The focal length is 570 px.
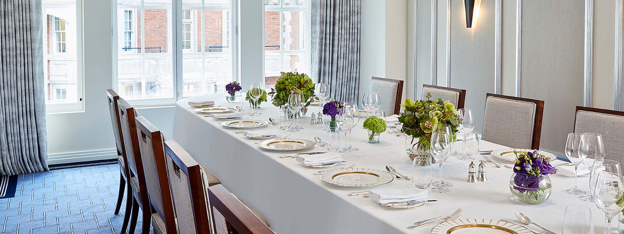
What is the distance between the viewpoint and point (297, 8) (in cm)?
695

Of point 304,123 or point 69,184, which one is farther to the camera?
point 69,184

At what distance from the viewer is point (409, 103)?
247 centimetres

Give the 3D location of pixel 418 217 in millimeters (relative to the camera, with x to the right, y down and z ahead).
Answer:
(326, 308, 1754)

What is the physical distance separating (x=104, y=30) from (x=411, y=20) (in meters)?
3.34

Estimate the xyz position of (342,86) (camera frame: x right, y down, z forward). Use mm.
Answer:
(378, -371, 7012)

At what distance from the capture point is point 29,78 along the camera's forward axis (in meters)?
5.52

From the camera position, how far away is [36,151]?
5614 mm

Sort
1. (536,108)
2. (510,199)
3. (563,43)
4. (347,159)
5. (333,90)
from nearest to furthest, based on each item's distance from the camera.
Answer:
(510,199), (347,159), (536,108), (563,43), (333,90)

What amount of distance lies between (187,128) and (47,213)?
1226 millimetres

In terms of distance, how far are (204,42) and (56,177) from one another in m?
2.12

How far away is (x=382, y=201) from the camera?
1.87 metres

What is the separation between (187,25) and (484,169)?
189 inches

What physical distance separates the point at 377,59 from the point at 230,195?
5.65 m

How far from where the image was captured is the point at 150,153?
2.42m

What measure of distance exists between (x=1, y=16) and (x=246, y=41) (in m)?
2.43

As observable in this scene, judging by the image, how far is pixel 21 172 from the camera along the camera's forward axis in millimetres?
5604

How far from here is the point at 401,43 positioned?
21.9 ft

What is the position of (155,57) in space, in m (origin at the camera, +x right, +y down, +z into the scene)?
(-1.71, -0.65, 6.31)

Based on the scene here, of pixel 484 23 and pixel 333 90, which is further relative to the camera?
pixel 333 90

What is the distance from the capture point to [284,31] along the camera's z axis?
6932 mm

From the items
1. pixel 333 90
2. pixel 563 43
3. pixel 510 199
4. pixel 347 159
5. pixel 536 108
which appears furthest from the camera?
pixel 333 90
